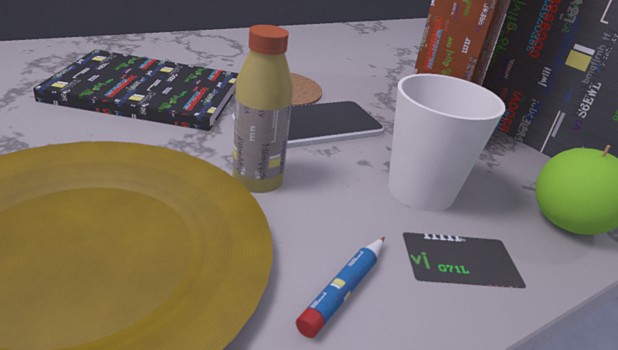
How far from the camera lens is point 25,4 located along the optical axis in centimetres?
71.4

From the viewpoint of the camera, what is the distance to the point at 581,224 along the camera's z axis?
39.1 centimetres

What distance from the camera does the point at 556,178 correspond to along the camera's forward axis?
39.6 cm

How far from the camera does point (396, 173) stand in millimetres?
419

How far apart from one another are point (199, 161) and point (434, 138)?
0.201 metres

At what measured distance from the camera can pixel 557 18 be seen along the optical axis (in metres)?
0.493

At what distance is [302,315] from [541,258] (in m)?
0.217

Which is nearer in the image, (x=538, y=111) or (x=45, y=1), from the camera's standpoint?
(x=538, y=111)

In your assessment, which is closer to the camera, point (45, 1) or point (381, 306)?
point (381, 306)

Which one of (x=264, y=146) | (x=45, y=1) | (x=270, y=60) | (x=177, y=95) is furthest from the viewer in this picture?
(x=45, y=1)

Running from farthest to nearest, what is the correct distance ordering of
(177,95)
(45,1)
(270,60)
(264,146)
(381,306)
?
(45,1) → (177,95) → (264,146) → (270,60) → (381,306)

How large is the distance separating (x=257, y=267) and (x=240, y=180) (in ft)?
0.362

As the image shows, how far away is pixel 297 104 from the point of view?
0.561 metres

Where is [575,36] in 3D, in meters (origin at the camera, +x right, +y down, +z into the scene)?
(0.273, -0.142, 0.483)

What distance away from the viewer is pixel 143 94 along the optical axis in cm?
50.8

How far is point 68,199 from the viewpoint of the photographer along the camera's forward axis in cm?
36.7

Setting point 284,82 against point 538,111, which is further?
point 538,111

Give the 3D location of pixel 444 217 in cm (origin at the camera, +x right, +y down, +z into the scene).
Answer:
(12.0, 3.8, 41.5)

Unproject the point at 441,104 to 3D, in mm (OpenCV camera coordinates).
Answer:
(123, -65, 437)

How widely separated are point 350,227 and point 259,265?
0.098 meters

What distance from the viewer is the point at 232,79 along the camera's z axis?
1.869ft

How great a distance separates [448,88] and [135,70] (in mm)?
360

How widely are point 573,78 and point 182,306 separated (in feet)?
1.474
